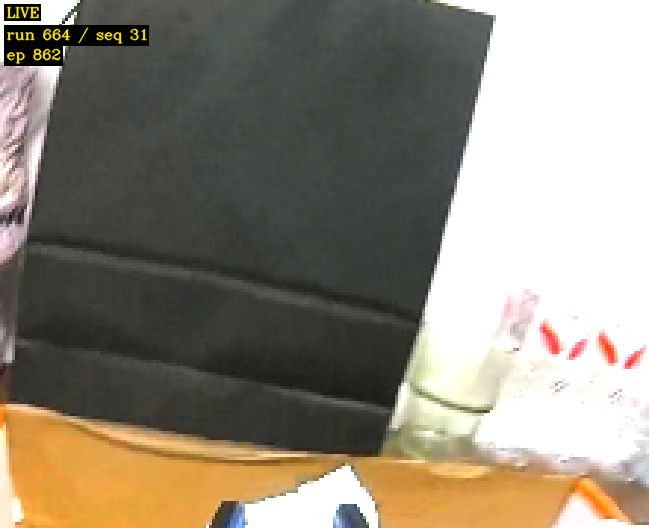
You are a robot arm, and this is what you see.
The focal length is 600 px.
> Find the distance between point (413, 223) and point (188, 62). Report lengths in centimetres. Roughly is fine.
17
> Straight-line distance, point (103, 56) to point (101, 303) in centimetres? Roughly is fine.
15
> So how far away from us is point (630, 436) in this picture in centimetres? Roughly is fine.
51
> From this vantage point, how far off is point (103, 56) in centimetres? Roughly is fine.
33
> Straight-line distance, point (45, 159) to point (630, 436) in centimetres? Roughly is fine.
54
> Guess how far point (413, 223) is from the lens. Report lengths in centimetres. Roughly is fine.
36
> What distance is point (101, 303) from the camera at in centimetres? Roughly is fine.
35
